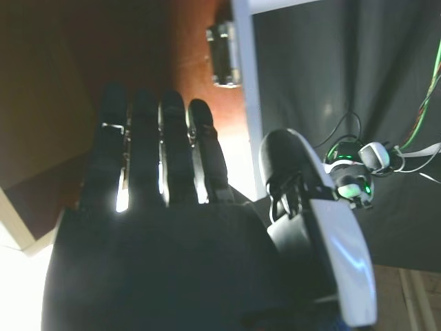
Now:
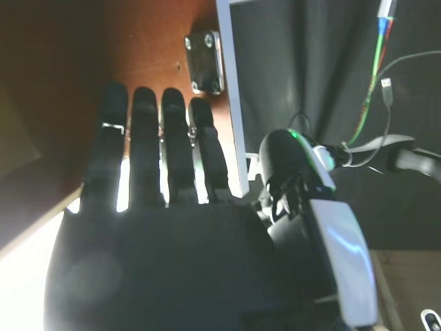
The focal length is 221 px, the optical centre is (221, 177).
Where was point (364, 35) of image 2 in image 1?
[424, 34]
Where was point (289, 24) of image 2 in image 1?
[340, 24]
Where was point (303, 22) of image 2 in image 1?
[356, 21]
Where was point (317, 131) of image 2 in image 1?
[365, 135]
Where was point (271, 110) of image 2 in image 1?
[316, 112]
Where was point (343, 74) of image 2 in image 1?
[398, 76]
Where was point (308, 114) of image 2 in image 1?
[359, 116]
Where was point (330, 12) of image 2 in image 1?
[386, 11]
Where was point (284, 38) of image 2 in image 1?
[335, 38]
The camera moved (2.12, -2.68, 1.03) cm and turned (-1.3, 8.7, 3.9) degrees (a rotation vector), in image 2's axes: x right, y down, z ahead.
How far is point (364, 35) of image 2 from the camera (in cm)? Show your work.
Same point in image 1: (424, 34)
Lens distortion: too large to triangulate
Depth by eye ≈ 68.1 cm
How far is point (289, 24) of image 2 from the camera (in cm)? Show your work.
Same point in image 1: (340, 24)
Lens distortion: too large to triangulate
Depth by eye ≈ 68.5 cm
